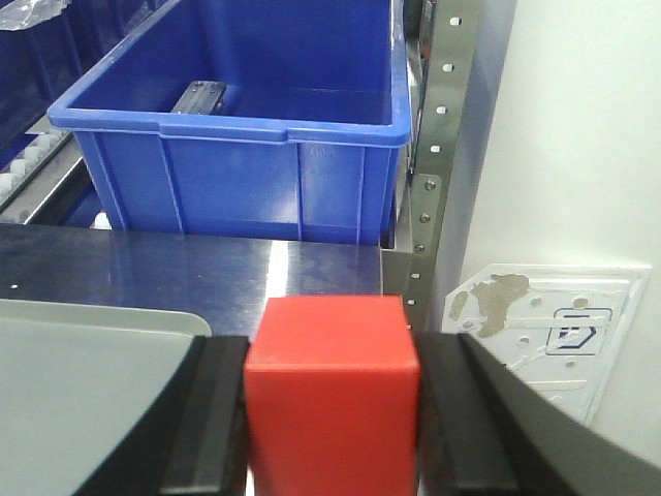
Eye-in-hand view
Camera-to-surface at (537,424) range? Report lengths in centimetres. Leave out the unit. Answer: 7.7
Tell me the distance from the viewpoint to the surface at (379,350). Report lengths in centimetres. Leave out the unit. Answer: 10.2
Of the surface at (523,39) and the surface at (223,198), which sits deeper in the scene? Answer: surface at (523,39)
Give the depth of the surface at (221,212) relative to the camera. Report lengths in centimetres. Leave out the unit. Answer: 57.0
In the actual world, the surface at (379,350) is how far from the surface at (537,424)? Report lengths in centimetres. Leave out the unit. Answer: 3.3
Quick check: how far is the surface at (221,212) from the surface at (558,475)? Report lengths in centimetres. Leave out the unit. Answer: 53.1
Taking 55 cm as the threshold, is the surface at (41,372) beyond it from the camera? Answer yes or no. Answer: No.
